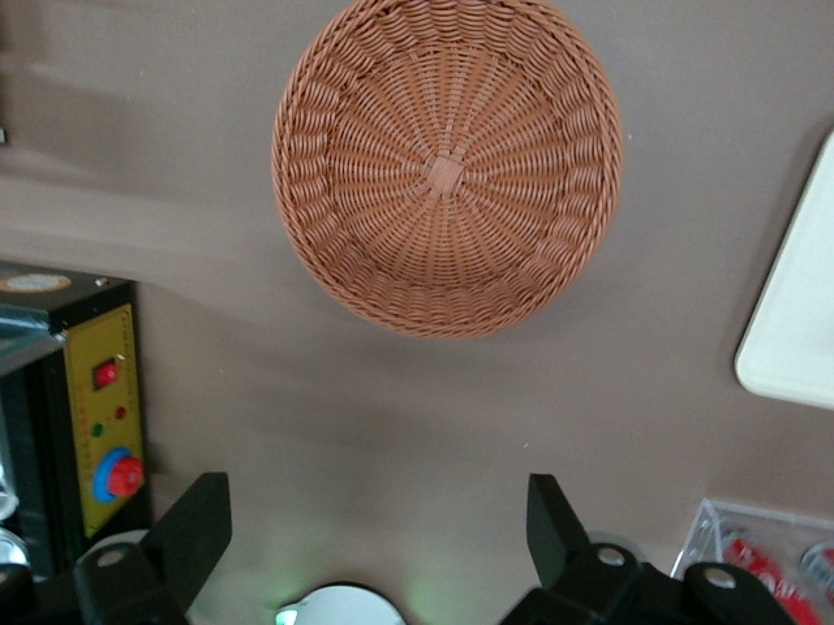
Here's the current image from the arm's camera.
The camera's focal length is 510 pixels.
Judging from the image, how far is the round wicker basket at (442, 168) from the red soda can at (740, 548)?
They're about 489 mm apart.

